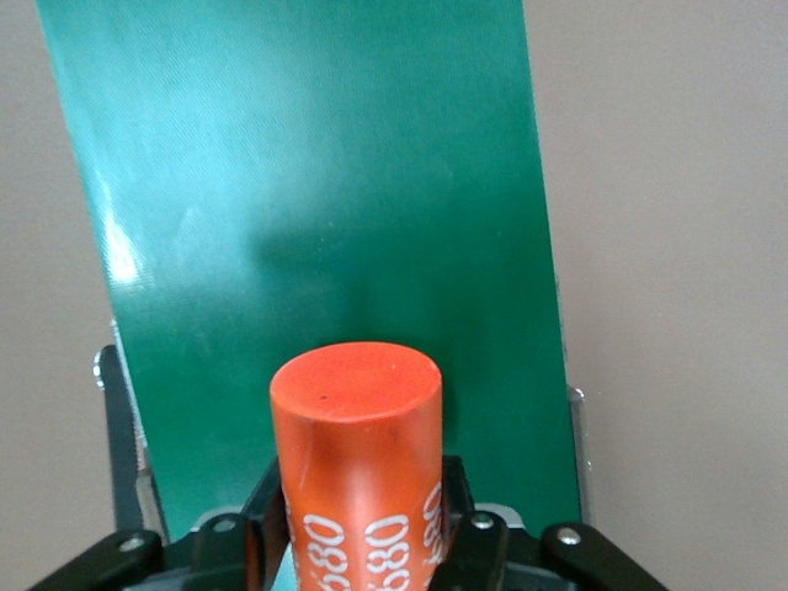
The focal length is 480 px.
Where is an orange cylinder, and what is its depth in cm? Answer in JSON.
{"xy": [357, 431], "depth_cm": 10.9}
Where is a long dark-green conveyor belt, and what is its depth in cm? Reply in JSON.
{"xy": [309, 185], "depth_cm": 15.7}
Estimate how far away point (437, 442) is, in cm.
12.6
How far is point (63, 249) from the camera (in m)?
0.221
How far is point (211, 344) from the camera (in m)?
0.162
